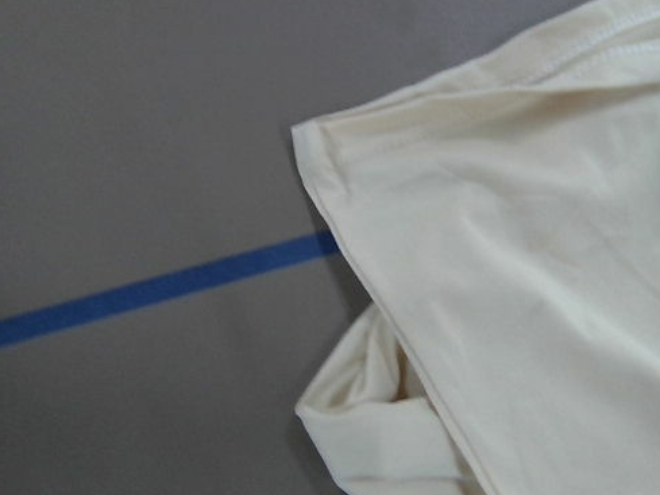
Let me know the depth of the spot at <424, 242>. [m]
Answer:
I'd estimate 0.237 m.
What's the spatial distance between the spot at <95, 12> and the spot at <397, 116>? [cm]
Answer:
Around 13.2 cm, point to point.
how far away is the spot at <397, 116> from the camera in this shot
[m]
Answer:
Maybe 0.245 m.
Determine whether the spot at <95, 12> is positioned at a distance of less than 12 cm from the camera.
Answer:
no
